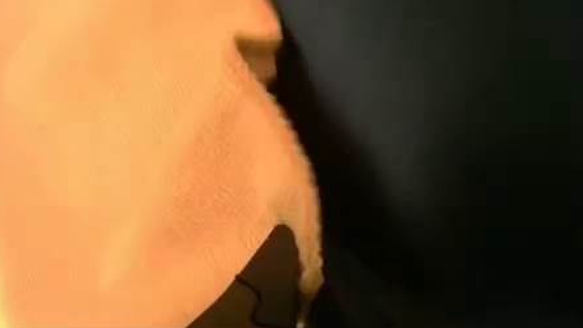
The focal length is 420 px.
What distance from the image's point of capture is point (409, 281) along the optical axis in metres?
0.122

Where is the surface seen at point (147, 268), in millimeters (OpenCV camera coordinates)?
(-50, 36, 142)

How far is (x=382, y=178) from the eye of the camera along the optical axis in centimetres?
12.6

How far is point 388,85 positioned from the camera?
0.127 m

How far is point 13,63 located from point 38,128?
0.030 m

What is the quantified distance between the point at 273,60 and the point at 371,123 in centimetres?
3.9

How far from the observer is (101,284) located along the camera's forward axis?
0.486 ft

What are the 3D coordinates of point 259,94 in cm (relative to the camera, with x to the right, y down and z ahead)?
(-1.0, -2.1, 13.1)

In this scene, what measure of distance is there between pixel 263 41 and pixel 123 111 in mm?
55

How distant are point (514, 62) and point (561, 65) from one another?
11 millimetres

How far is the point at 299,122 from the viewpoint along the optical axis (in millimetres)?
136

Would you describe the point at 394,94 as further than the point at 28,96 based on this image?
No

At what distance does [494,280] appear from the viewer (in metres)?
0.114

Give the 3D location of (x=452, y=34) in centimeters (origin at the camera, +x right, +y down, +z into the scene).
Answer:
(4.4, -3.6, 12.1)

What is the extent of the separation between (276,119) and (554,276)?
8.4 centimetres

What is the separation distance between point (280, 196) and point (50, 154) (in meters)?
0.098

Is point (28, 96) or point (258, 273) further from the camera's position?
point (28, 96)

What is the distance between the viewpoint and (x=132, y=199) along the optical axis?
144mm

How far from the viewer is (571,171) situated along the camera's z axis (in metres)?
0.110

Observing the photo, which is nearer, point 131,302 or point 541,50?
point 541,50

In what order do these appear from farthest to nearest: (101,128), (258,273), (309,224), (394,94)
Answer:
(101,128) → (394,94) → (309,224) → (258,273)

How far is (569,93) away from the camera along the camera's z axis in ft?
0.365

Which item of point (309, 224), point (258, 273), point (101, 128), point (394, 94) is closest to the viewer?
point (258, 273)
